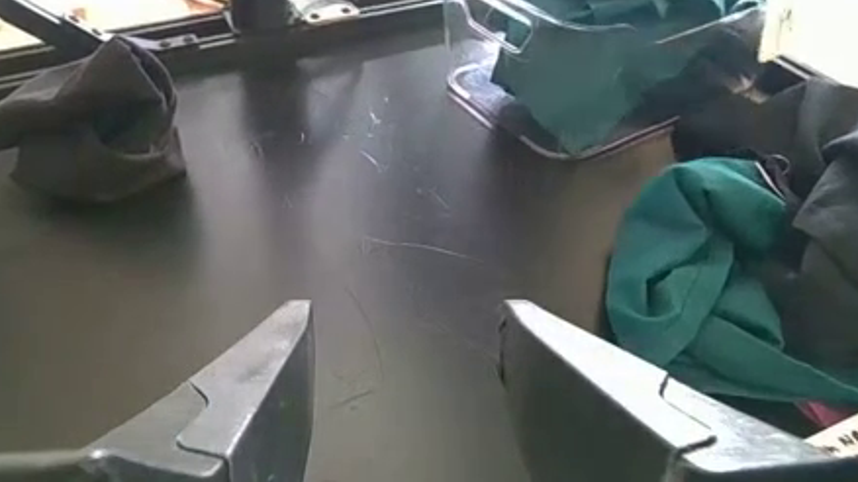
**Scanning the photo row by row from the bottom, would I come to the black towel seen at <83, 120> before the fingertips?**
No

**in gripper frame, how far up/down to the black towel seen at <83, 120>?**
Down 2.5 centimeters

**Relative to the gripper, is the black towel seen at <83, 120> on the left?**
Yes

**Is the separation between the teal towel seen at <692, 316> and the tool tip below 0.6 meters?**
Yes

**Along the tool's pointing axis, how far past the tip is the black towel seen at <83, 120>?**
Approximately 28.8 centimeters

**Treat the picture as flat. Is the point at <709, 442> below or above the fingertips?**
Below

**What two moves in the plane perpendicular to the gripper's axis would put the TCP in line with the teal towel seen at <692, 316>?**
Right 15.1 centimeters / down 9.5 centimeters

